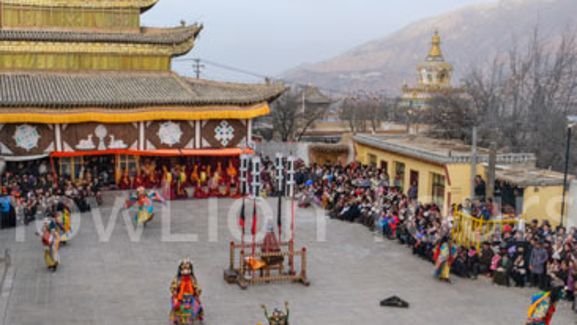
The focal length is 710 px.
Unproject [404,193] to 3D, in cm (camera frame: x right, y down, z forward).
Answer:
(486, 133, 3076)

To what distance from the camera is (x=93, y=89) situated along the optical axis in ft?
103

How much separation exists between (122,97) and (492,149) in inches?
624

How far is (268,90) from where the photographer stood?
3357cm

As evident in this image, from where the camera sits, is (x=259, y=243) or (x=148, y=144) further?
(x=148, y=144)

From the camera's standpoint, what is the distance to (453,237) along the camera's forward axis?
2248 cm

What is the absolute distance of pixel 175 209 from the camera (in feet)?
93.9

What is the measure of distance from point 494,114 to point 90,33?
2142 centimetres

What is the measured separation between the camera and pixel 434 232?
843 inches

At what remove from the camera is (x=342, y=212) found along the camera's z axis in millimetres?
27129

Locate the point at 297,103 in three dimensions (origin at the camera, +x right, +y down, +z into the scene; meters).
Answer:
(0.63, -4.83, 59.26)

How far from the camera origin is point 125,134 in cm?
3158

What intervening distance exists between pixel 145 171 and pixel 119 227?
24.4 ft

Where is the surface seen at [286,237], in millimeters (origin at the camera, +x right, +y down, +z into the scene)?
(-95, 2508, 23743)

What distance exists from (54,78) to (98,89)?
2.29 m

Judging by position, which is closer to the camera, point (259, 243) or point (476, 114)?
point (259, 243)

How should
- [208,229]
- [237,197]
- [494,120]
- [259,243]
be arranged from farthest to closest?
[494,120] → [237,197] → [208,229] → [259,243]

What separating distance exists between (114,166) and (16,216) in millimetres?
7837

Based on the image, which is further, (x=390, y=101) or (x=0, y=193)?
(x=390, y=101)

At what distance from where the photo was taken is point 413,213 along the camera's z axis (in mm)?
23816

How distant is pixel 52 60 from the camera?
32.5m

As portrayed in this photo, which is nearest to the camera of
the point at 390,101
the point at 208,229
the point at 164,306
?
the point at 164,306

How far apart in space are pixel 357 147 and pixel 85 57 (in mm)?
14665
